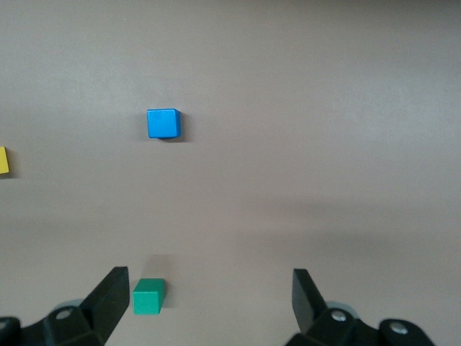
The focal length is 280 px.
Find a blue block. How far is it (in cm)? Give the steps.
Location: (163, 124)
Endpoints: (163, 109), (164, 138)
Span in the image = √((164 − 163)² + (138 − 109)²) = 29 px
Physical span ≈ 5.0 cm
Distance = focal length × physical span ÷ span in the image = 280 × 5.0 ÷ 29 = 48.3 cm
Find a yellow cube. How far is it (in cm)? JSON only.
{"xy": [3, 160], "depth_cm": 52.2}
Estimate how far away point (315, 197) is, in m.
0.561
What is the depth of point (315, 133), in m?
0.543
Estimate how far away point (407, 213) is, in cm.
57.1
